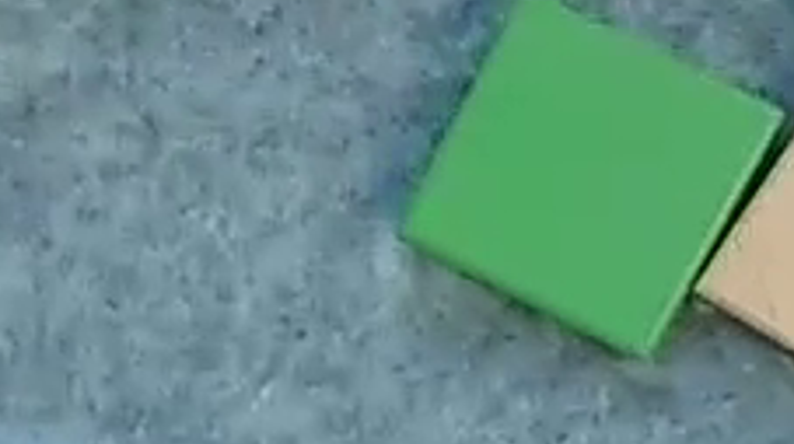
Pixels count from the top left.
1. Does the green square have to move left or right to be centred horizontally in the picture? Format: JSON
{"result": "left"}
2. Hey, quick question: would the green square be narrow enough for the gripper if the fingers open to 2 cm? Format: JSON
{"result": false}
